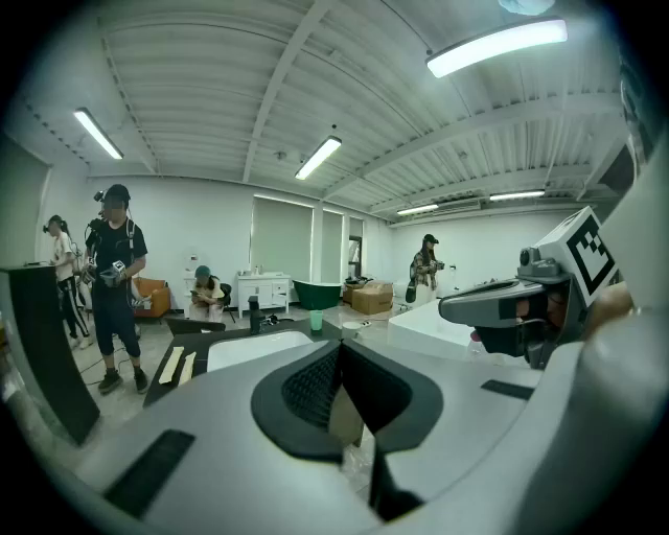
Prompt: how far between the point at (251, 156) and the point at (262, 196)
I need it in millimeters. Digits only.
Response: 1289

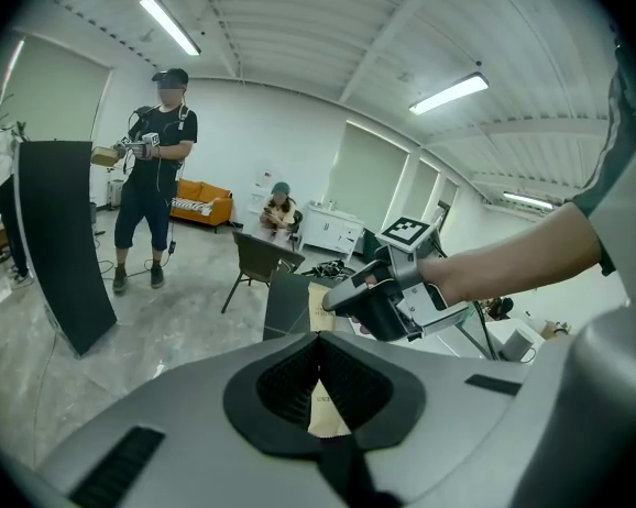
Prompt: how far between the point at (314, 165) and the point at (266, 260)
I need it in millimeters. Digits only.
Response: 2465

